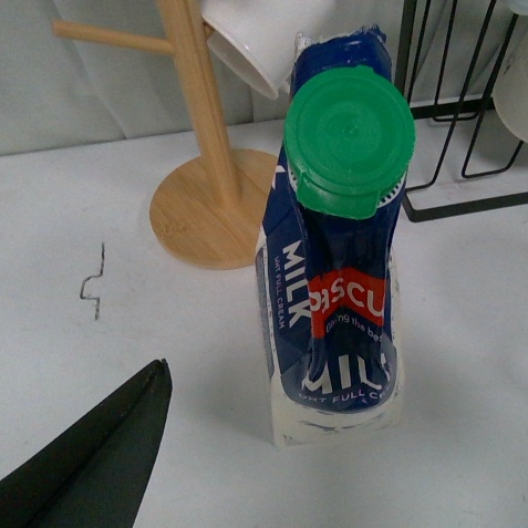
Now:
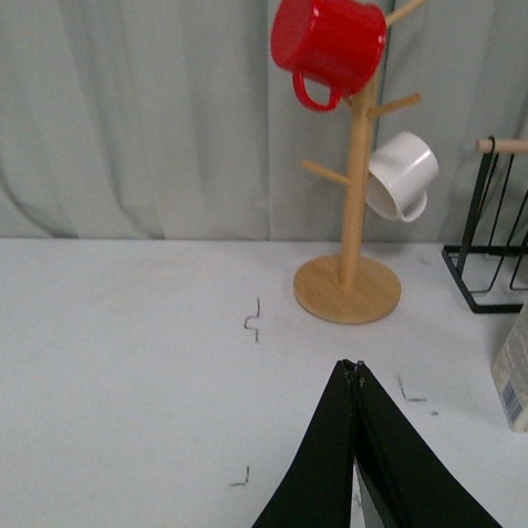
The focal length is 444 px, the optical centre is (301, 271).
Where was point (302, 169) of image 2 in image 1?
[122, 24]
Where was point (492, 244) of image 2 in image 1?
[439, 100]
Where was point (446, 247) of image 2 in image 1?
hidden
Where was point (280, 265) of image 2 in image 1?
[139, 179]
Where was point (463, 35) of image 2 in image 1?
out of view
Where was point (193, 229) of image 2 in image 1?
[2, 141]
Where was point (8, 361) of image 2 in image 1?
out of view
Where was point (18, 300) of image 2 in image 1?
out of view
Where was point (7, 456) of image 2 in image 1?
out of view
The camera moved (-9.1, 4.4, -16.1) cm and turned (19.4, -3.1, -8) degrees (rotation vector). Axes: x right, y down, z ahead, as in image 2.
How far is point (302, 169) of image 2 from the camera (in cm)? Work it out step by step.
In image 1: (122, 24)
Lens distortion: small
Corrected for the turn = (122, 24) rotated by (-19.4, 3.1, 8) degrees = (190, 180)
Shift in x = 190 − 302 = -112 px
Pixels from centre = 190 − 301 = -111 px
Depth = (focal length × move right − pixels from centre × move ahead) ÷ shift = (444 × (-9.1) − (-111) × (-16.1)) ÷ (-112) = (-4040.4 − 1787.1) ÷ (-112) = -5827.5 ÷ (-112) = 52.0 cm
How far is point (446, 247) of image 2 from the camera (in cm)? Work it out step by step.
In image 1: hidden, so can't triangulate
Depth ≈ 59.2 cm
